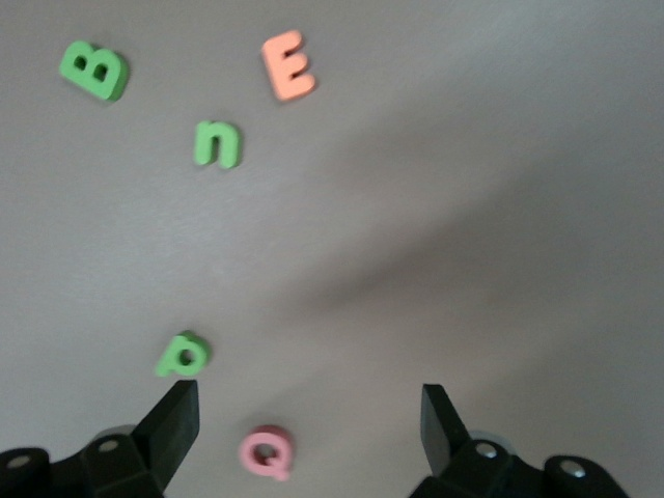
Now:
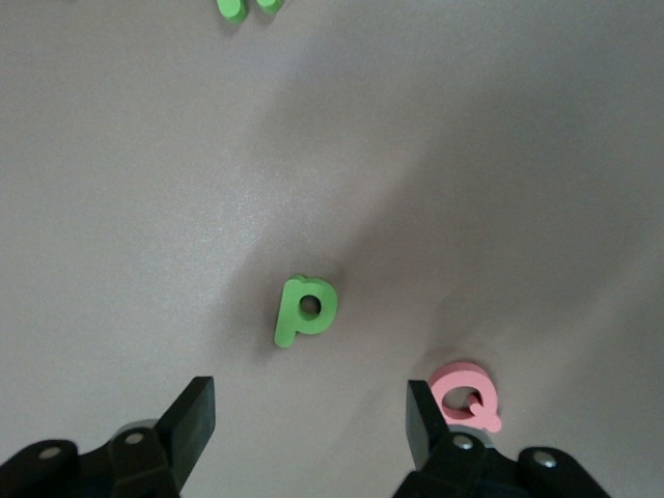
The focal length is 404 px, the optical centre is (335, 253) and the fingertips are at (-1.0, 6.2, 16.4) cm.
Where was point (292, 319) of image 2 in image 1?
[170, 360]
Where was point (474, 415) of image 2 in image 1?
[271, 465]
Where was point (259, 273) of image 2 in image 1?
[162, 321]
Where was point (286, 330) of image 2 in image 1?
[164, 365]
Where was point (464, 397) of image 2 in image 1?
[268, 451]
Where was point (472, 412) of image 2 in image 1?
[271, 462]
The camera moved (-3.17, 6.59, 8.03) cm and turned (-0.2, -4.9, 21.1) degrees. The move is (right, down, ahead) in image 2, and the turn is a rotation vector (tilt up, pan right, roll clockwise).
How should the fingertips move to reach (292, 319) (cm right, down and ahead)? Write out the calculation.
In image 1: (170, 360)
Lens distortion: small
With the camera's turn undone = (170, 360) rotated by (0.2, 4.9, -21.1) degrees = (256, 400)
Shift in y = 400 − 319 = 81 px
Pixels from centre = 400 − 253 = 147 px
Depth = (focal length × move down − pixels from centre × move ahead) / shift = (404 × 6.59 − 147 × 8.03) / 81 = (2662.36 − 1180.41) / 81 = 1481.95 / 81 = 18.3 cm
Right of the camera = (x − centre x) × depth / focal length = (292 − 335) × 18.3 / 404 = -1.9 cm
Down from the camera = (y − centre y) × depth / focal length = (319 − 253) × 18.3 / 404 = 3.0 cm
From the fingertips = (right, down, depth) − fingertips = (-1.9, 3.0, 18.3) − (-1.0, 6.2, 16.4) = (-0.9, -3.2, 1.9) cm
Between the fingers? no
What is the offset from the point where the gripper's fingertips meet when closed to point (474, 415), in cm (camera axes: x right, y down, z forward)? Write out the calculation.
In image 1: (271, 465)
Lens distortion: small
With the camera's turn undone = (271, 465) rotated by (0.2, 4.9, -21.1) degrees = (385, 465)
Shift in x = 385 − 474 = -89 px
Pixels from centre = 385 − 335 = 50 px
Depth = (focal length × move right − pixels from centre × move ahead) / shift = (404 × (-3.17) − 50 × 8.03) / (-89) = (-1280.68 − 401.5) / (-89) = -1682.18 / (-89) = 18.9 cm
Right of the camera ≈ 6.6 cm
Down from the camera ≈ 7.7 cm
From the fingertips = (right, down, depth) − fingertips = (6.6, 7.7, 18.9) − (-1.0, 6.2, 16.4) = (7.6, 1.5, 2.5) cm
Between the fingers? no
